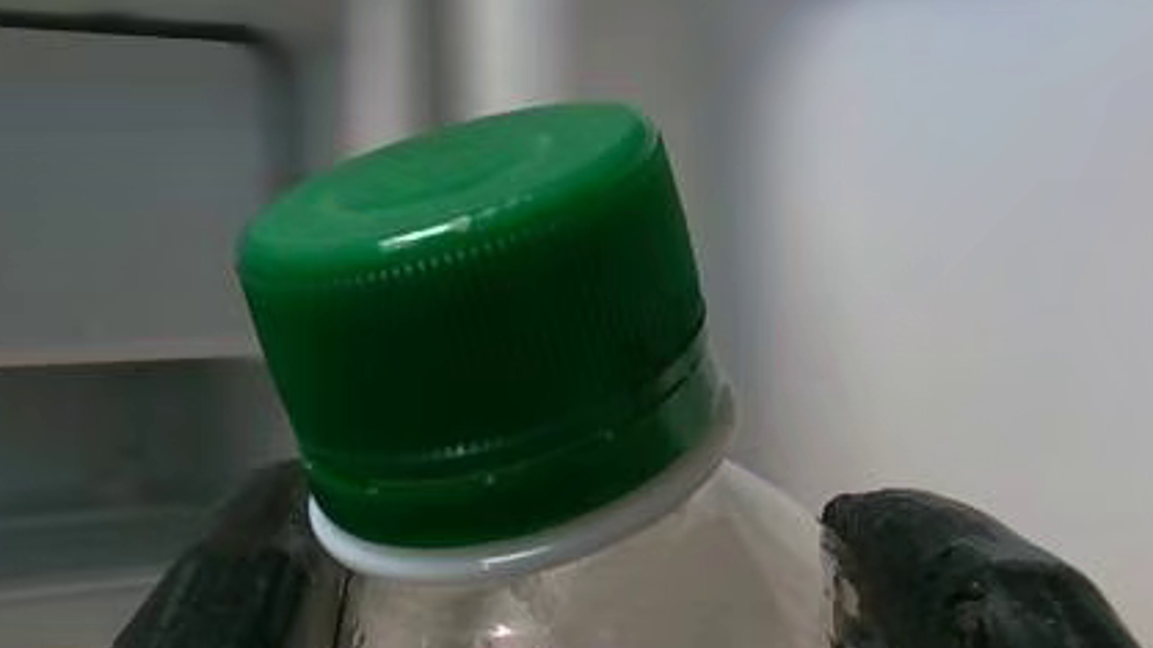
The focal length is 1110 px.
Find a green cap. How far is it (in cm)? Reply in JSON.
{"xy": [475, 293], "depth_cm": 6.3}
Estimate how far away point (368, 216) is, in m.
0.067
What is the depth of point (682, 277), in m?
0.070
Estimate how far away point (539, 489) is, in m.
0.070
